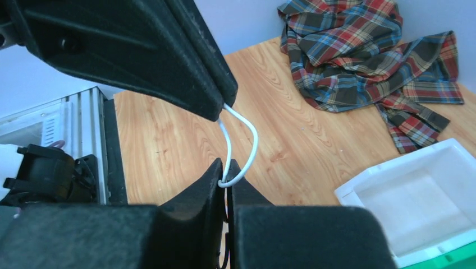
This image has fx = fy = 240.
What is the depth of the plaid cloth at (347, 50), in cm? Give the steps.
Physical size ≈ 42.5 cm
Endpoints: (279, 14), (446, 102)
Size in pixels = √((446 - 279)² + (102 - 14)²) = 189 px
Depth = focal length · physical size / size in pixels = 240 · 42.5 / 189 = 54.0 cm
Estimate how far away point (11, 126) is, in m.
0.562
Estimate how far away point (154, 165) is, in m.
0.470
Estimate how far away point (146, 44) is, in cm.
8.9
